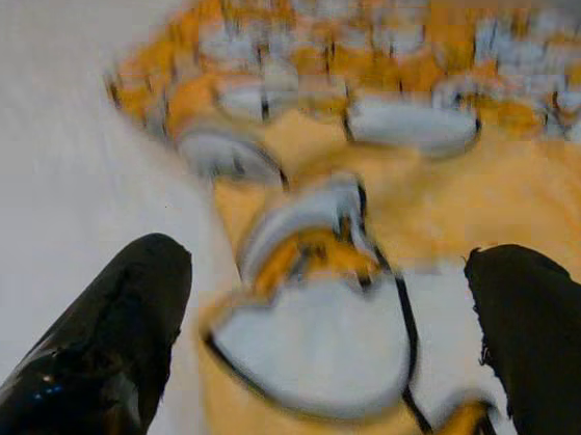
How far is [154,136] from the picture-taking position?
0.46 metres

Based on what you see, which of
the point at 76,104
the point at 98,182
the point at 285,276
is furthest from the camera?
the point at 76,104

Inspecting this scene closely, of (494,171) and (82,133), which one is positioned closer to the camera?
(494,171)

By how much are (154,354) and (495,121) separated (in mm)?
532

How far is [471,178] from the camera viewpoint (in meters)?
0.35

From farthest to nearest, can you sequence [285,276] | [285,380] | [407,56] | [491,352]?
[407,56], [285,276], [285,380], [491,352]

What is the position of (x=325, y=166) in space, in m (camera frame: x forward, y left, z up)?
(0.336, -0.028, 0.040)

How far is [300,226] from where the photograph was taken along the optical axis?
0.965 feet

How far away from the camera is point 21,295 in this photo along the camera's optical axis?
0.29m

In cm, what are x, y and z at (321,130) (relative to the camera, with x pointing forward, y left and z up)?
(34.5, -2.6, 7.1)

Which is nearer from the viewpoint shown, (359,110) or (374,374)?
(374,374)

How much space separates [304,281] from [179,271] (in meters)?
0.17

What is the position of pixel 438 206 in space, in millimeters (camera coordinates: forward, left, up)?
(332, -117, 9)

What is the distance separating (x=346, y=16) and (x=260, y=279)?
0.75 meters

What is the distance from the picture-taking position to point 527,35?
80.7 centimetres

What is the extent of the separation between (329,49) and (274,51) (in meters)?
0.09

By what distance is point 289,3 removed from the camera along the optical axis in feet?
2.96

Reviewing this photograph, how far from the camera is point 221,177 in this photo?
37.1 centimetres

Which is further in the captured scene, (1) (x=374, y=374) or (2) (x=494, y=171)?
(2) (x=494, y=171)

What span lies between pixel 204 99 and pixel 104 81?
254 millimetres

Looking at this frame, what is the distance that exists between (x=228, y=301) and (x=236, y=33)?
0.61m

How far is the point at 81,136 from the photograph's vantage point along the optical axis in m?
0.46

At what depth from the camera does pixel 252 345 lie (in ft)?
0.75
